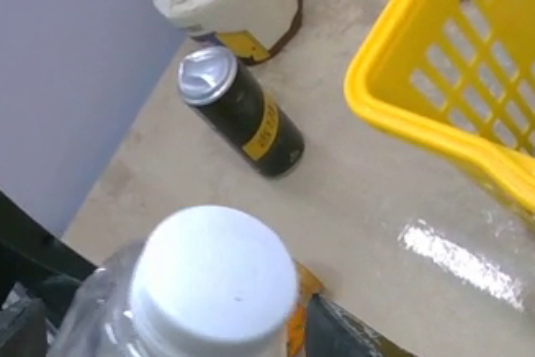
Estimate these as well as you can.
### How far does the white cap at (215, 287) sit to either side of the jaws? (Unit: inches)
right 0.4 in

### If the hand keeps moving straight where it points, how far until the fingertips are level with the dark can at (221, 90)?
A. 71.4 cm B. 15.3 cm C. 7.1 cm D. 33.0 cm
D. 33.0 cm

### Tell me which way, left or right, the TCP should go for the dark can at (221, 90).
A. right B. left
A. right

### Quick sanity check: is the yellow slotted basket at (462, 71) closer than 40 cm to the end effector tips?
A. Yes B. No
A. Yes

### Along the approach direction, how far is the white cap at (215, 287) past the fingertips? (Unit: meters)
0.008 m

